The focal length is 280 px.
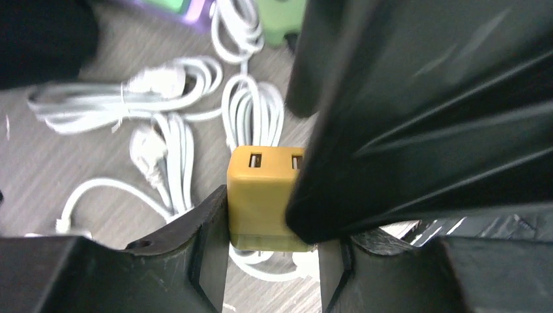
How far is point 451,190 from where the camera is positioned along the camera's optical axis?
0.198 feet

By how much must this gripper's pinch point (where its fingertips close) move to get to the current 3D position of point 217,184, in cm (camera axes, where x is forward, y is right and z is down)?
(13.9, -5.8, 0.9)

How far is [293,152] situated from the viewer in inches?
4.80

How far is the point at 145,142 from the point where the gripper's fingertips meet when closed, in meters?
0.15

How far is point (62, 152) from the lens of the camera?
29.6 centimetres

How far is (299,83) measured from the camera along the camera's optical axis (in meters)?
0.13

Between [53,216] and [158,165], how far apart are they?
0.506ft

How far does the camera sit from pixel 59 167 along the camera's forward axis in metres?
0.30

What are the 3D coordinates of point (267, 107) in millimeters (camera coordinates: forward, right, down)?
(266, -8, -48)

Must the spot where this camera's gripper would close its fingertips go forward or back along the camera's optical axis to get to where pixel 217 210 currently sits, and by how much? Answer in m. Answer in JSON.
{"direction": "back", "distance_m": 0.044}

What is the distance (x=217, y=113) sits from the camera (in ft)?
0.91

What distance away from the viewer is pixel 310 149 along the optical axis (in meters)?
0.06

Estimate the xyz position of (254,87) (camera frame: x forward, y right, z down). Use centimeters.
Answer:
(24.6, -1.9, -6.2)

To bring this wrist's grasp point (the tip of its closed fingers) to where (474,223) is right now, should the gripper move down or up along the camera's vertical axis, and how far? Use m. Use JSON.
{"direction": "down", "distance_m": 0.046}

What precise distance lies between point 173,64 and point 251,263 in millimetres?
196

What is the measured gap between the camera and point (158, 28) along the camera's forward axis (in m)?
0.28

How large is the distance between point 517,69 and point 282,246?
0.10m

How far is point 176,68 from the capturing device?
0.24 metres

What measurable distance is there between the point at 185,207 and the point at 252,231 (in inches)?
1.23

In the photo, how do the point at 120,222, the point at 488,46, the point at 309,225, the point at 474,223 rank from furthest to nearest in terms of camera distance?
the point at 120,222, the point at 474,223, the point at 309,225, the point at 488,46

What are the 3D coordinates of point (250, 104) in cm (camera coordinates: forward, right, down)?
(27.1, -2.5, -5.2)

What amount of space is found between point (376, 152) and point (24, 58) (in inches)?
10.83

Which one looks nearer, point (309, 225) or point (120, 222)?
point (309, 225)

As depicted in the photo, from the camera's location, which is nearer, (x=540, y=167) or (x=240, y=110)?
(x=540, y=167)

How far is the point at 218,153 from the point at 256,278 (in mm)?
136

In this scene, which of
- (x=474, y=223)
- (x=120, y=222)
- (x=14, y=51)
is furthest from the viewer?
(x=120, y=222)

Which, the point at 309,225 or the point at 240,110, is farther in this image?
the point at 240,110
